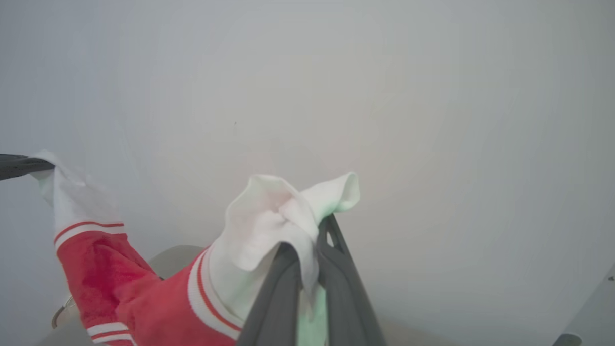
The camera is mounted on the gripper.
Q1. Need depth of point (x=493, y=127) from the camera. In cm, please. Just the number.
A1. 38.1

Q2. How far off is point (x=423, y=192) from whoever took this picture, in cm? Just the number.
A2. 47.4

Q3. what depth is point (x=588, y=284) at
In cm, please. Just the number.
A3. 40.5

